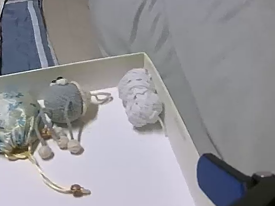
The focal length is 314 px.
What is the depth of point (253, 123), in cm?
24.9
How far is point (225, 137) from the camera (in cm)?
27.1
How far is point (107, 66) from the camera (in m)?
0.426
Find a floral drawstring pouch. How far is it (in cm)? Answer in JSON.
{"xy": [5, 121], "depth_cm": 36.9}
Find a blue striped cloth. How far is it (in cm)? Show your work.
Pixel: (25, 39)
Edge pixels: (0, 38), (46, 28)
Span in the image = √((46 - 0)² + (38 - 28)²) = 47 px
Real span ≈ 9.0 cm
Distance = focal length · real span / span in the image = 314 · 9.0 / 47 = 60.1 cm
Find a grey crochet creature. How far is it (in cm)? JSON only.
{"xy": [65, 104], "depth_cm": 36.9}
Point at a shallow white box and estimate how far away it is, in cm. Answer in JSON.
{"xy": [170, 96], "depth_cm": 35.4}
